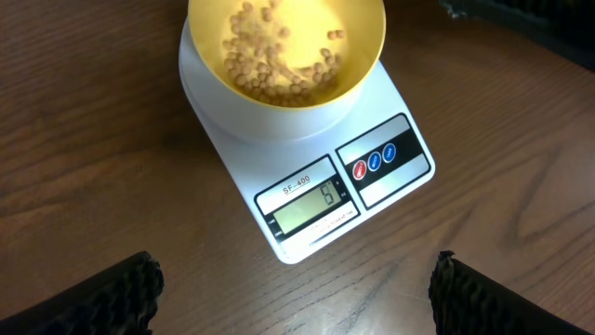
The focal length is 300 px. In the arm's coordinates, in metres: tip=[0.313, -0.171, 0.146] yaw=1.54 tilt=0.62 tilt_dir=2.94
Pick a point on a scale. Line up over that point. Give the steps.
Scale: pixel (319, 177)
Spot straight below the gripper: (276, 240)
Gap right in the picture ≈ 0.032 m
Gap up in the picture ≈ 0.048 m
Picture right, in the arm's axes = (cos(yaw), sin(yaw)) = (cos(1.54), sin(1.54)) = (0.031, 1.000)
Picture up, in the arm's axes = (-sin(yaw), cos(yaw)) = (-1.000, 0.031)
Move = gap right * picture right + gap up * picture up = 0.032 * (0.031, 1.000) + 0.048 * (-1.000, 0.031) = (-0.047, 0.033) m
Target = tip + move = (0.313, -0.171) + (-0.047, 0.033) = (0.266, -0.138) m
Distance to move = sqrt((-0.047)^2 + 0.033^2) = 0.057 m
Lined up to begin with (within 0.02 m)? 0.057 >= 0.02, so no
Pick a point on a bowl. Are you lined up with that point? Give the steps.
Bowl: pixel (312, 18)
Spot straight below the gripper: (276, 240)
Gap right in the picture ≈ 0.022 m
Gap up in the picture ≈ 0.164 m
Picture right, in the arm's axes = (cos(yaw), sin(yaw)) = (cos(1.54), sin(1.54)) = (0.031, 1.000)
Picture up, in the arm's axes = (-sin(yaw), cos(yaw)) = (-1.000, 0.031)
Move = gap right * picture right + gap up * picture up = 0.022 * (0.031, 1.000) + 0.164 * (-1.000, 0.031) = (-0.163, 0.027) m
Target = tip + move = (0.313, -0.171) + (-0.163, 0.027) = (0.150, -0.144) m
Distance to move = sqrt((-0.163)^2 + 0.027^2) = 0.165 m
Lined up (within 0.02 m)? 0.165 >= 0.02, so no
